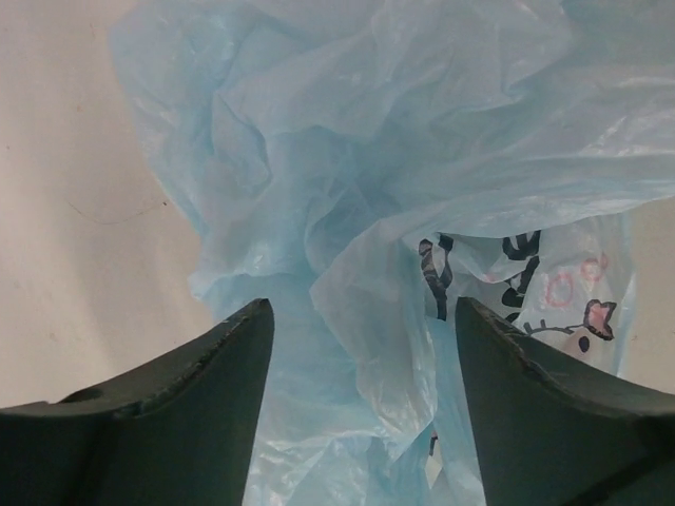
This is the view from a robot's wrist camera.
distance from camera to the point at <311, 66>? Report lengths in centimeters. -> 17.5 centimeters
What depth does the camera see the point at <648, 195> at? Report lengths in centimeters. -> 17.4 centimeters
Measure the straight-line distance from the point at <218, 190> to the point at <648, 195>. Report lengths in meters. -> 0.175 meters
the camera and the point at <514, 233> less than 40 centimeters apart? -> yes
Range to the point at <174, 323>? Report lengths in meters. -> 0.304 meters
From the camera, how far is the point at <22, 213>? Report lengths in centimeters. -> 33.1 centimeters
